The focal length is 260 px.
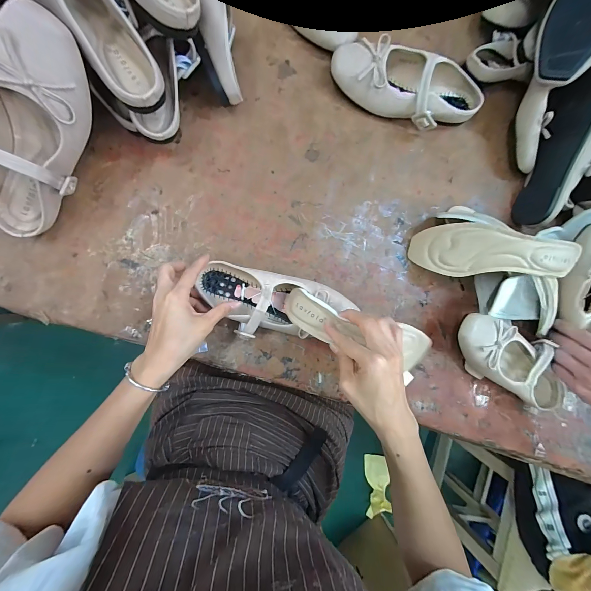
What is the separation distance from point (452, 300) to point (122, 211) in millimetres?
535

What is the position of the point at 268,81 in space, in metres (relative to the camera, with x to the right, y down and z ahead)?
(-0.043, -0.332, 0.406)

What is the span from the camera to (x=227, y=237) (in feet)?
1.312

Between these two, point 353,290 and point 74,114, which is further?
point 353,290

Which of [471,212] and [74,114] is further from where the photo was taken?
[471,212]

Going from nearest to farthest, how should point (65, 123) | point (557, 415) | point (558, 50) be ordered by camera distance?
1. point (65, 123)
2. point (558, 50)
3. point (557, 415)

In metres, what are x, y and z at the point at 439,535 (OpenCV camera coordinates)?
(0.164, 0.274, 0.298)

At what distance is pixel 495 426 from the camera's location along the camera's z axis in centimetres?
45.9

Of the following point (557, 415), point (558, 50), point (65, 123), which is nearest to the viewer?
point (65, 123)

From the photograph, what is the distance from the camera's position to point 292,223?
0.413 m

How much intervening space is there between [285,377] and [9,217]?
427 millimetres

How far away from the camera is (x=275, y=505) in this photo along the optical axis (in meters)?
0.242

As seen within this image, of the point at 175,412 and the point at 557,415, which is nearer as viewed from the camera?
the point at 175,412

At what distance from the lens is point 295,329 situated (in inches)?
14.69

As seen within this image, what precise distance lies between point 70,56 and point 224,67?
0.165 metres

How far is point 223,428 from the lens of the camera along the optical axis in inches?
14.47

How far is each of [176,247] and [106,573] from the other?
1.122 ft

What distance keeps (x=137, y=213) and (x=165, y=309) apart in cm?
17.2

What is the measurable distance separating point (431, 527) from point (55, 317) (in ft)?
1.788

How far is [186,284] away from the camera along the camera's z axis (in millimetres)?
324

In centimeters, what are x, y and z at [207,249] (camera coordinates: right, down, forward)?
(-13.4, -6.9, 39.7)

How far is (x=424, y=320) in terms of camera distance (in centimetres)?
43.9

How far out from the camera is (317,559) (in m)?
0.196
